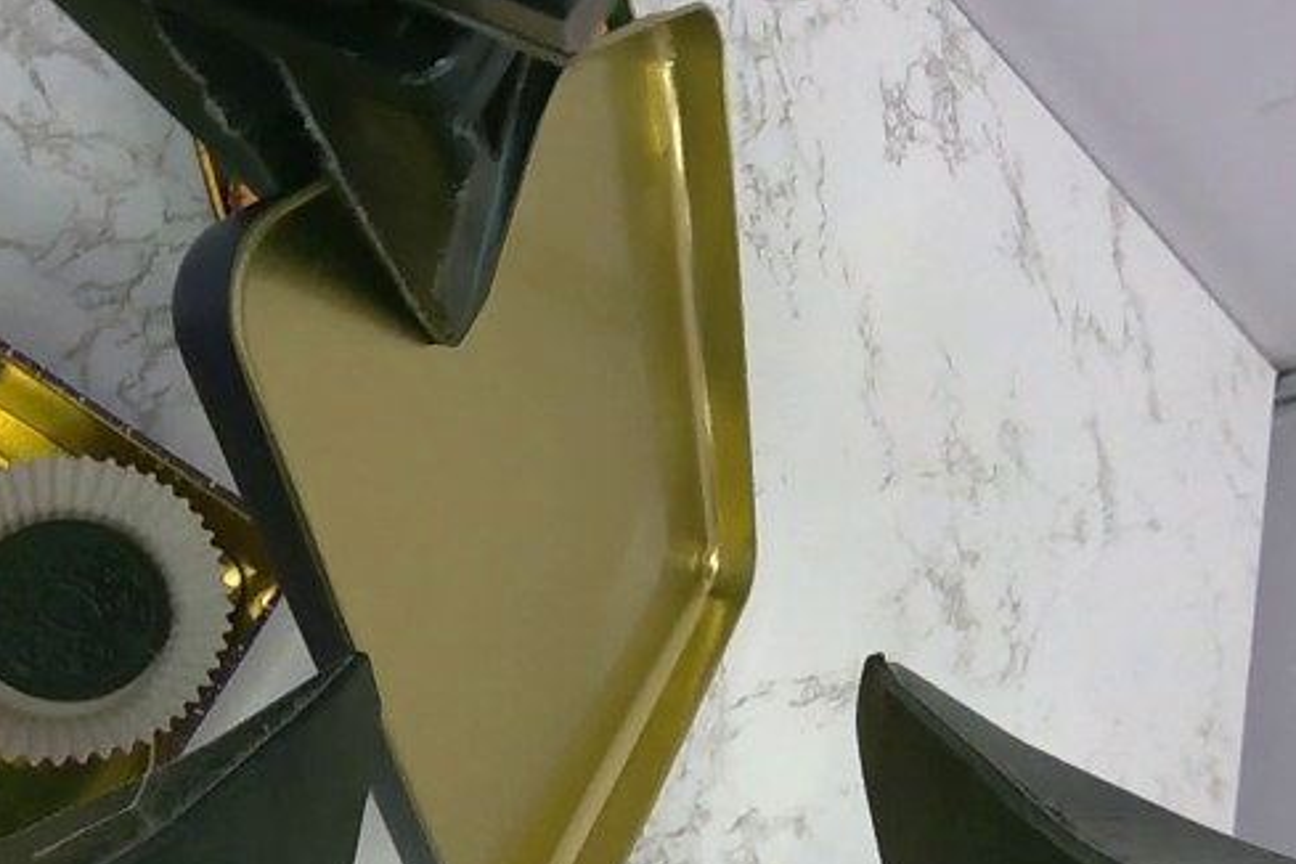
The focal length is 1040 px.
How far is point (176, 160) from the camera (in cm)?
31.6
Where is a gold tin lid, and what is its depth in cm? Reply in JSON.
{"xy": [526, 496], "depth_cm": 23.0}
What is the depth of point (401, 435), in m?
0.181
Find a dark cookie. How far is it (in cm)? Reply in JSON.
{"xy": [64, 608], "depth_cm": 26.1}
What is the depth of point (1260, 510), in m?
0.669
